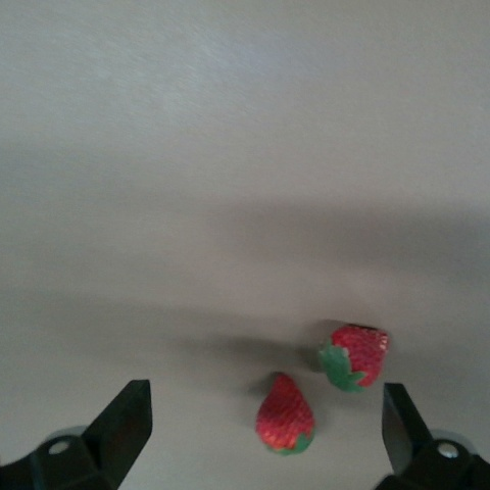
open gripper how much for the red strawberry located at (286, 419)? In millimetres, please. About 30 mm.
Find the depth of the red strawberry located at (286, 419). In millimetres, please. About 194 mm.
